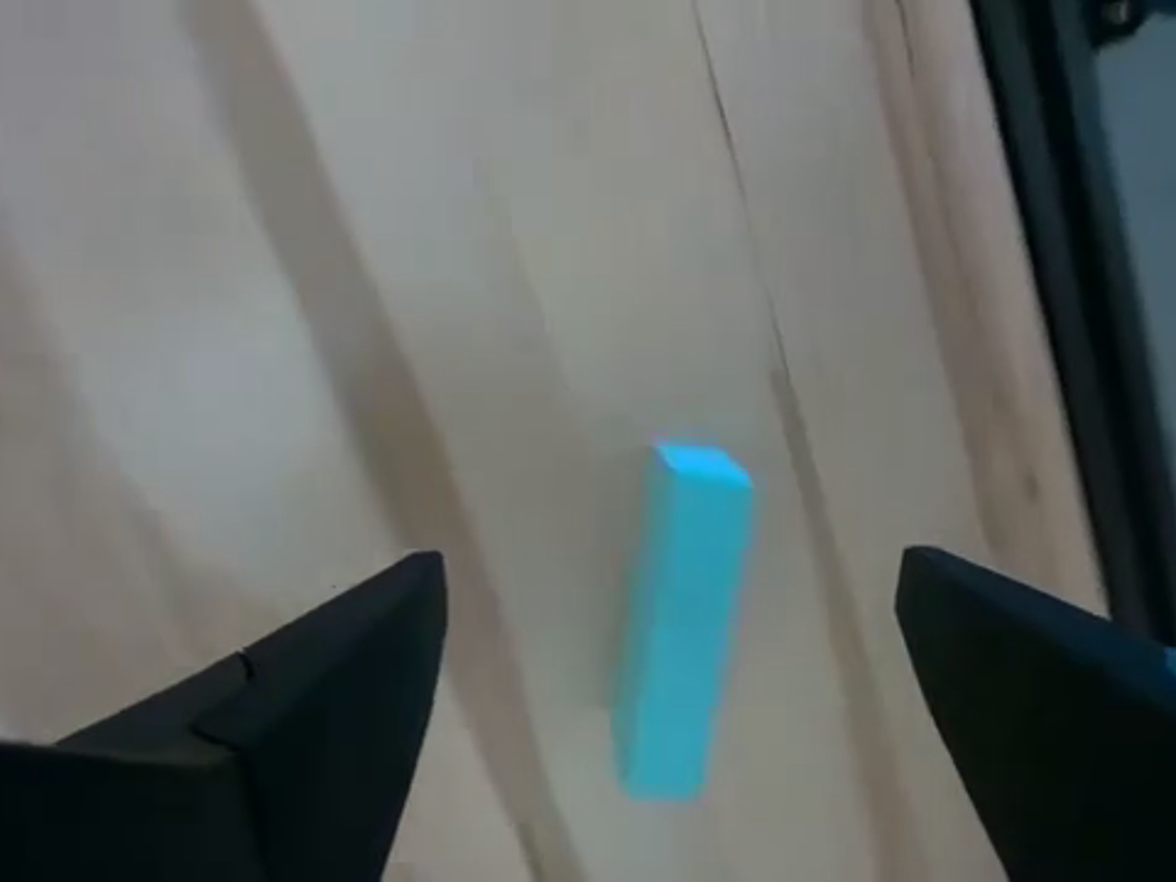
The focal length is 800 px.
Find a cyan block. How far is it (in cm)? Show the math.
Pixel: (692, 562)
Edge pixels: (653, 797), (708, 448)
Apparent size = √((708 - 653)² + (797 - 448)²) = 353 px
Real size ≈ 7.1 cm
Distance from the camera = focal length · real size / apparent size = 800 · 7.1 / 353 = 16.1 cm
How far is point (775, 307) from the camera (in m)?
0.17
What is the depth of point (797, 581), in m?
0.18
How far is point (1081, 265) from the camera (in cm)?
17.3
